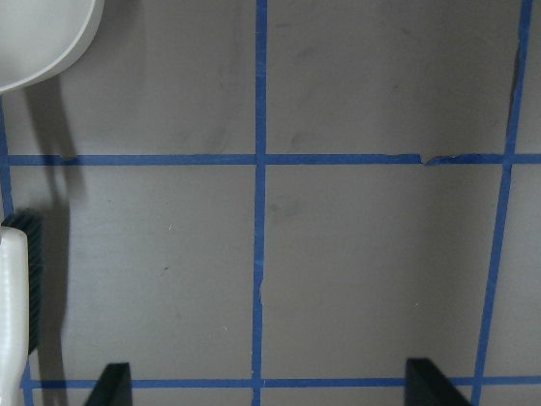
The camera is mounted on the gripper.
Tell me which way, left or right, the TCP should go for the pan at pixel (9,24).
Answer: left
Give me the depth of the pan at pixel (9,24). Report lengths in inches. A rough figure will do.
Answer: 16
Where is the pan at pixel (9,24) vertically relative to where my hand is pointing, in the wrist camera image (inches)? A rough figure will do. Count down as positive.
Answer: -8
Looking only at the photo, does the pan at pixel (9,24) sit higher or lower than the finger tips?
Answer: higher
